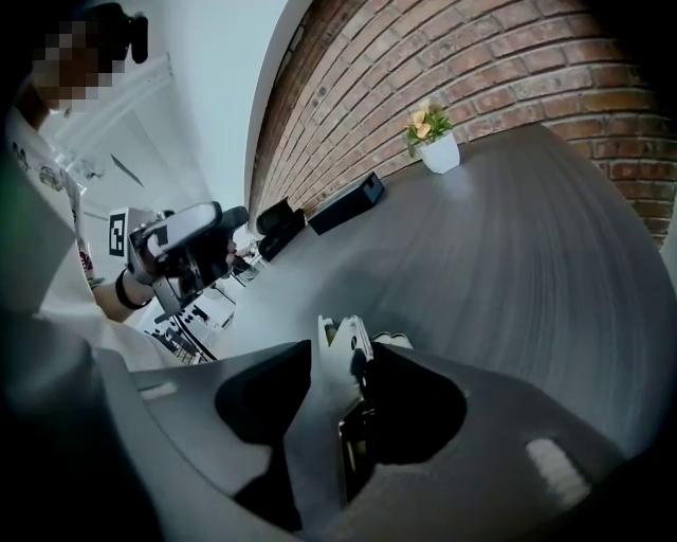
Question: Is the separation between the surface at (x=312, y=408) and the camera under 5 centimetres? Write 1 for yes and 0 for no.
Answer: 0

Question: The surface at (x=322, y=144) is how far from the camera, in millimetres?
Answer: around 663 millimetres

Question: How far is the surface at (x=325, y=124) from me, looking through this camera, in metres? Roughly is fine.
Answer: around 0.56 metres

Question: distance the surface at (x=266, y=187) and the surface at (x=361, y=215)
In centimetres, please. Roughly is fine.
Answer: around 142 centimetres

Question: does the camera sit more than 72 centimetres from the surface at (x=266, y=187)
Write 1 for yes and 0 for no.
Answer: 1

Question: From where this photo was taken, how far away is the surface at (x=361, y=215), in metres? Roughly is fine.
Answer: around 0.42 metres

